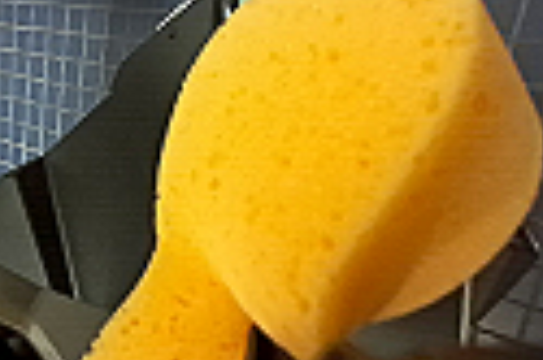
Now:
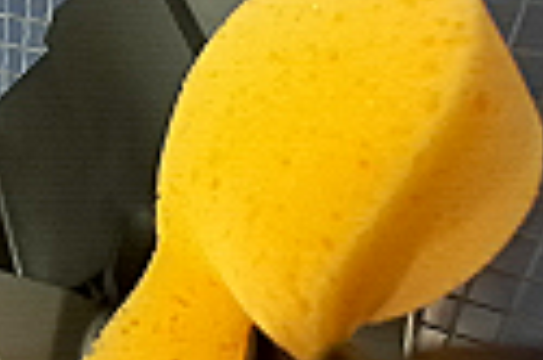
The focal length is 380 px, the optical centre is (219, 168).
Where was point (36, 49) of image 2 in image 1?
[90, 89]
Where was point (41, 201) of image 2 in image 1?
[100, 233]
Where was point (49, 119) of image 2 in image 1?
[110, 158]
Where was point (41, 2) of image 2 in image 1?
[96, 46]
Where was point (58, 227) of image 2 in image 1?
[116, 258]
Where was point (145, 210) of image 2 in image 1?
hidden
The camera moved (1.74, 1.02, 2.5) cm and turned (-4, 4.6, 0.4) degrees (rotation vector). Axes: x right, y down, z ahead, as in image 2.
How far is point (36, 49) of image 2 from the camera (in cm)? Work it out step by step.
Match in image 1: (90, 89)
Lens distortion: small
With the camera's turn undone = (90, 89) rotated by (4, -4.6, -0.4) degrees = (52, 59)
Parallax in x = 52 − 36 = 16 px
Pixels from centre = 52 − 219 = -167 px
Depth = (focal length × move right − pixels from centre × move ahead) ÷ parallax = (380 × 1.74 − (-167) × 2.5) ÷ 16 = (661.2 − (-417.5)) ÷ 16 = 1078.7 ÷ 16 = 67.4 cm
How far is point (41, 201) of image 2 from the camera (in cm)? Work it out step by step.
Match in image 1: (100, 233)
Lens distortion: small
With the camera's turn undone = (100, 233) rotated by (4, -4.6, -0.4) degrees = (67, 208)
Parallax in x = 67 − 41 = 26 px
Pixels from centre = 67 − 219 = -152 px
Depth = (focal length × move right − pixels from centre × move ahead) ÷ parallax = (380 × 1.74 − (-152) × 2.5) ÷ 26 = (661.2 − (-380)) ÷ 26 = 1041.2 ÷ 26 = 40.0 cm
